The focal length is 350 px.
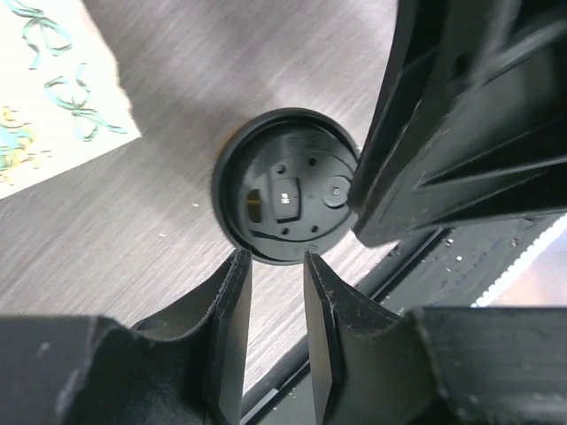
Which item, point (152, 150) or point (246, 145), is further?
point (152, 150)

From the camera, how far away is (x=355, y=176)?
14.9cm

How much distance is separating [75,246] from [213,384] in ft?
0.764

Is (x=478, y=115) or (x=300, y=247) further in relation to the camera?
(x=300, y=247)

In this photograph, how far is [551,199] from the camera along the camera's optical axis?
11.0 centimetres

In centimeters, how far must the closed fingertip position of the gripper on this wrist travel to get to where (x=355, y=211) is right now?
4.0

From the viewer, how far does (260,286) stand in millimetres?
314

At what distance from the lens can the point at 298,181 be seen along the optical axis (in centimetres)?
18.0

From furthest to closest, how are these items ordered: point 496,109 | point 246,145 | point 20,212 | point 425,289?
point 425,289
point 20,212
point 246,145
point 496,109

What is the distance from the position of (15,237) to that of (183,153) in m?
0.129

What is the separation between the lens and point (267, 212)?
18.0cm

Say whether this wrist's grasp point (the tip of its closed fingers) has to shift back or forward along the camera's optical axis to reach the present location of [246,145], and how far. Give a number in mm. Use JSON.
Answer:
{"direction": "forward", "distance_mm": 25}

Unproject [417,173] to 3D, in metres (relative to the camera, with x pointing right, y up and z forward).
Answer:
(0.044, 0.014, 0.114)

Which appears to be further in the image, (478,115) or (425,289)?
(425,289)

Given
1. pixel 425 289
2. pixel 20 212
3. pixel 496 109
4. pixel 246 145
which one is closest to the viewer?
pixel 496 109

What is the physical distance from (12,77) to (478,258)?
1.404ft

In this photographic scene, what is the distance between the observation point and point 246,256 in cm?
13.5

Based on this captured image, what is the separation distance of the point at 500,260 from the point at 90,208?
1.399 feet

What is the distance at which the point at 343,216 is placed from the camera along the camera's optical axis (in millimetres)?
197

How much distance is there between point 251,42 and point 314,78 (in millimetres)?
55

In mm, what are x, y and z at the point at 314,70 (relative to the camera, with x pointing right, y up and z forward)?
(23, 111, 267)

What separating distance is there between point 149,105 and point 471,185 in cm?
20.8

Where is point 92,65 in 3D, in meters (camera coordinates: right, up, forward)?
(-0.076, 0.059, 0.136)

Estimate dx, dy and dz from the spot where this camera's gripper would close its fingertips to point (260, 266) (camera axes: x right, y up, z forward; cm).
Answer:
(-1.8, -2.8, 15.8)

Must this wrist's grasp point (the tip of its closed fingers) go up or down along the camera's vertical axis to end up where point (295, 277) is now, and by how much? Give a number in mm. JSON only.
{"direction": "down", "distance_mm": 40}

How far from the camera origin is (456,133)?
0.337ft

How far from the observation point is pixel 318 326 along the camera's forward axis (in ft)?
0.297
